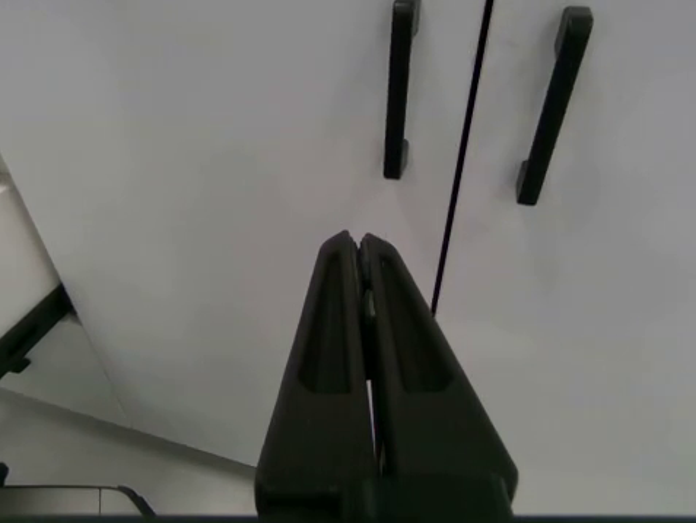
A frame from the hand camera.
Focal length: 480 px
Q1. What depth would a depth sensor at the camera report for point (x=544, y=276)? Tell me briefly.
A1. In this image, the depth of point (x=544, y=276) is roughly 337 mm.

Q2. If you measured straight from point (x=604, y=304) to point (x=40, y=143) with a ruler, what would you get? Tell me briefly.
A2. Between point (x=604, y=304) and point (x=40, y=143), the distance is 459 mm.

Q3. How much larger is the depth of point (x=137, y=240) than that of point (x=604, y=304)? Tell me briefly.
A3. Point (x=137, y=240) is farther from the camera than point (x=604, y=304) by 85 mm.

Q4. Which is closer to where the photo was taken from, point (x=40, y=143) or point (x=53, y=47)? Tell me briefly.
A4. Of point (x=40, y=143) and point (x=53, y=47), the one in front from the camera's view is point (x=53, y=47).

